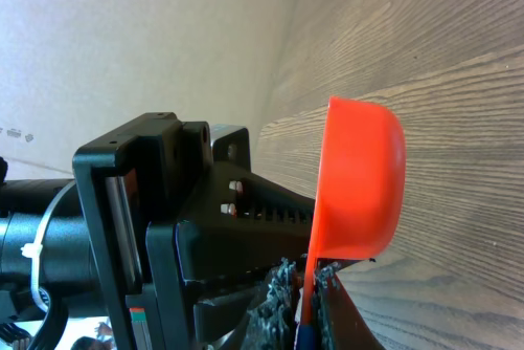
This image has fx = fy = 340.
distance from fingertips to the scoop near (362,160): 0.043 m
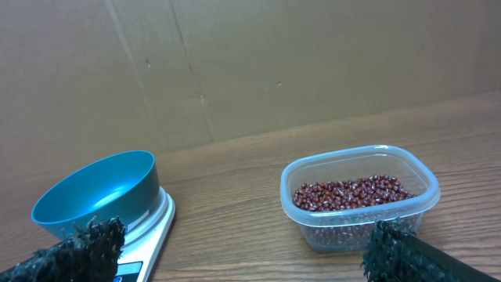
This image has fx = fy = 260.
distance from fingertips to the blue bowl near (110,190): 0.417 m
